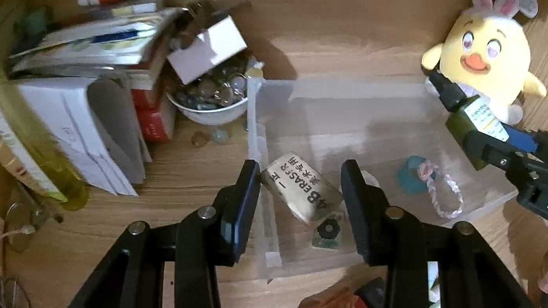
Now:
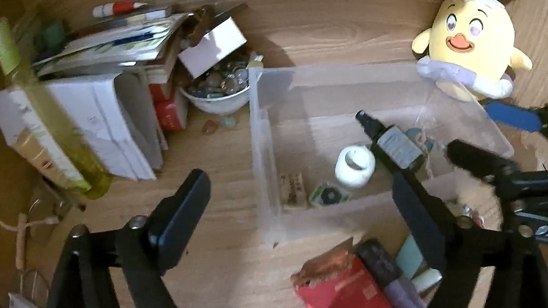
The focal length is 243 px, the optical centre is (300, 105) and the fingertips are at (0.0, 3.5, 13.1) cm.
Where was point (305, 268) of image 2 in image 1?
out of view
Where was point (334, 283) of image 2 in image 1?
out of view
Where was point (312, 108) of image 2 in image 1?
[314, 124]
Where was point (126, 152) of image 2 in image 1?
[102, 166]
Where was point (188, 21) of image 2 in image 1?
[181, 17]
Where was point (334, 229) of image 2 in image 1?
[336, 266]
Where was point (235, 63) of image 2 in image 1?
[232, 69]
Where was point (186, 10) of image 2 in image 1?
[180, 3]
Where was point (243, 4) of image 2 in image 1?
[245, 2]
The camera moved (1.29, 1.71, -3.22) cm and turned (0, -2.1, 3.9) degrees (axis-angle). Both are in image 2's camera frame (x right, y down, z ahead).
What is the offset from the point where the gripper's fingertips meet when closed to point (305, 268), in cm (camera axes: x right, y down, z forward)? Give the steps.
Same point in image 1: out of view, so can't triangulate
Depth by eye ≈ 17.1 cm
Right of the camera ≈ 0.4 cm
Down from the camera ≈ 13.8 cm
Offset = (right, down, depth) − fingertips = (0.4, 13.8, 17.1) − (0.0, 3.5, 13.1) = (0.4, 10.3, 4.0) cm
Between the fingers? no
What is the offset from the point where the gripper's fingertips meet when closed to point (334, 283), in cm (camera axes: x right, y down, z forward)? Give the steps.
Same point in image 1: out of view, so can't triangulate
Depth by eye ≈ 14.2 cm
Right of the camera ≈ 2.4 cm
Down from the camera ≈ 13.1 cm
Offset = (right, down, depth) − fingertips = (2.4, 13.1, 14.2) − (0.0, 3.5, 13.1) = (2.4, 9.6, 1.1) cm
Between the fingers? no
